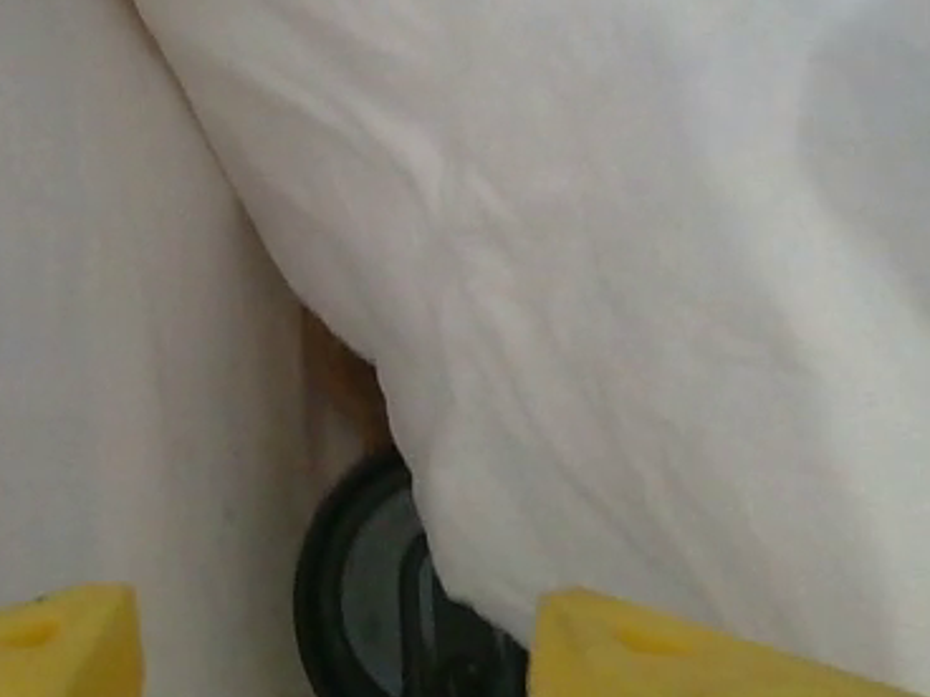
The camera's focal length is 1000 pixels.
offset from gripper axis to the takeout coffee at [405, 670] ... right: 1.7 centimetres / down: 11.8 centimetres
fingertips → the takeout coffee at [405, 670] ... 15.6 centimetres
